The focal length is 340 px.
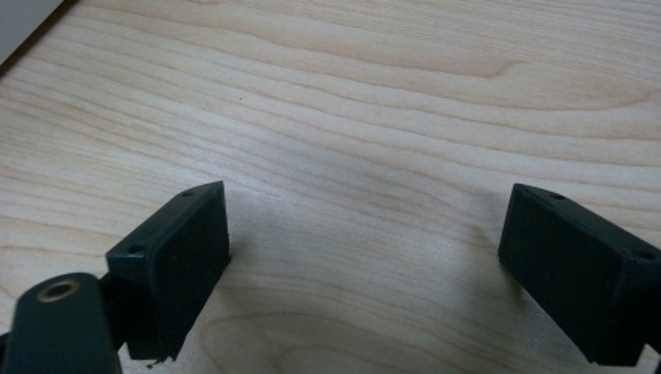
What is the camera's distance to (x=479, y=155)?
0.12 m

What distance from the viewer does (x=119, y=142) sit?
0.394 ft

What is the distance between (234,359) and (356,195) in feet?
0.19

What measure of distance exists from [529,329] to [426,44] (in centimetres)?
11.1

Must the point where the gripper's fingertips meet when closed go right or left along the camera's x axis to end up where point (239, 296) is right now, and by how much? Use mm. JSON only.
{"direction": "left", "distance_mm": 34}

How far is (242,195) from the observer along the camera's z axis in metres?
0.11

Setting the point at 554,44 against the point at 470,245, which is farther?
the point at 554,44

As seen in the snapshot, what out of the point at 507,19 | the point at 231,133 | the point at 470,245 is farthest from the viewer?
the point at 507,19

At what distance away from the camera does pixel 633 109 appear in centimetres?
12.4

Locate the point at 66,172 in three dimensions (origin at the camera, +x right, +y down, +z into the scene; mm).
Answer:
(-90, -5, 115)

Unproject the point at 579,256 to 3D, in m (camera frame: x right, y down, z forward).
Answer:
(0.049, 0.014, 0.066)

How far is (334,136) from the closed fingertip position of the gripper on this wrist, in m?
0.03

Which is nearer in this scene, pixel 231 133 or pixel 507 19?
pixel 231 133

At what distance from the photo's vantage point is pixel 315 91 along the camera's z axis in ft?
0.43

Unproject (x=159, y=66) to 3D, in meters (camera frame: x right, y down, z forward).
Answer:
(-0.069, -0.049, 0.137)

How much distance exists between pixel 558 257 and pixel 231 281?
8.2cm

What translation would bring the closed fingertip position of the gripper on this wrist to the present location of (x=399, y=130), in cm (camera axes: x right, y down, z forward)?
(1.6, -2.7, 0.8)

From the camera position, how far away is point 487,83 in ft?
0.43

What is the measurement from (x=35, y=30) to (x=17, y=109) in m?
0.05

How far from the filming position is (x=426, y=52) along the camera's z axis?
0.14 m

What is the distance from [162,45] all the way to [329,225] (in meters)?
0.11

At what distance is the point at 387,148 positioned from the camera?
117 mm

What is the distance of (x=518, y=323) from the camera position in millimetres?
91

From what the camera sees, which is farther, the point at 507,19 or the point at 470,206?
the point at 507,19

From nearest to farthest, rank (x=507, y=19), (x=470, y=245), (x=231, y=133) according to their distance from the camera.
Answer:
1. (x=470, y=245)
2. (x=231, y=133)
3. (x=507, y=19)

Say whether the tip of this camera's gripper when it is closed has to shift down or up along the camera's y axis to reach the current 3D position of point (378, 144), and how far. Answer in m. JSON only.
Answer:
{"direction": "up", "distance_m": 0.021}

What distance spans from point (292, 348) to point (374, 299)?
26 mm
